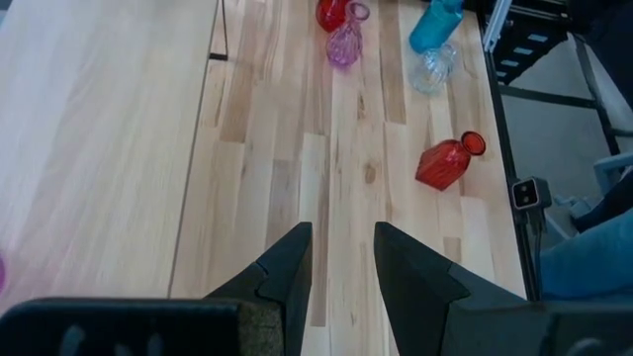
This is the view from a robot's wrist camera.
how far in front of the tool tip is the red vase at pixel (445, 159), along the approach
(Unit: centimeters) Leave out the unit.
=> 35.7
For alignment with the red vase at pixel (445, 159), would you move the gripper left or right?
=> right
